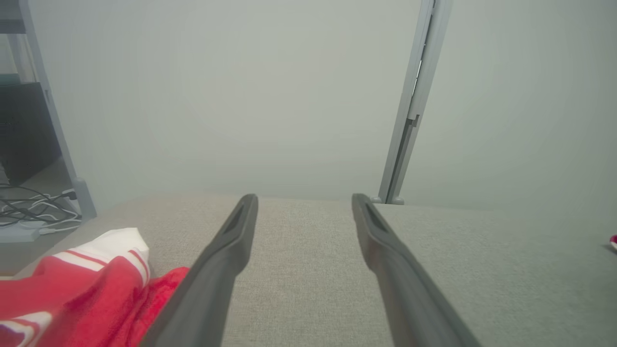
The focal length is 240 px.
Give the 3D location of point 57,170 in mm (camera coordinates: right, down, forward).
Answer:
(-1484, -91, 1327)

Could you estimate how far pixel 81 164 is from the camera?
2.267 feet

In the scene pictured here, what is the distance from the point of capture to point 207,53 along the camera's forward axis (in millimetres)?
569

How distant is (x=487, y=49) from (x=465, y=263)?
1.872ft

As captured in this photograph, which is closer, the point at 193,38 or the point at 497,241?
the point at 497,241

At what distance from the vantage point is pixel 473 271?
0.283 metres

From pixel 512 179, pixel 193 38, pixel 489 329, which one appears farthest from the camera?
pixel 512 179

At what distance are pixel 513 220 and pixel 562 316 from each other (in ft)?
0.775

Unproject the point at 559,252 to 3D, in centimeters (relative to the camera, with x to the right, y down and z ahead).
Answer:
(37.3, 9.9, 33.4)

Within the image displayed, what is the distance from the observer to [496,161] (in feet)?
2.271

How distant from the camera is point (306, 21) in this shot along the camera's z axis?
1.777 feet

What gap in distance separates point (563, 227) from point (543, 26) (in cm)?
49.6

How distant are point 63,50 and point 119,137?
243 millimetres

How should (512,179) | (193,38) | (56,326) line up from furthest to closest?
(512,179)
(193,38)
(56,326)

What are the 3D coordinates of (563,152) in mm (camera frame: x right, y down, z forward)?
(763, -100, 674)

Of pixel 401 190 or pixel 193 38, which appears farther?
pixel 401 190

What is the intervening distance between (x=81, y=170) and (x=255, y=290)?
2.656 ft

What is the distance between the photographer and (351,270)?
270 millimetres

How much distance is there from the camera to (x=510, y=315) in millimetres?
228

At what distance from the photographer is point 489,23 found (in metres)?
0.542

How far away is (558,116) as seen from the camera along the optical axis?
630 mm

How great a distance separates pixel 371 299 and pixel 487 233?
26.0cm

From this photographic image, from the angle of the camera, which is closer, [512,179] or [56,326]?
[56,326]
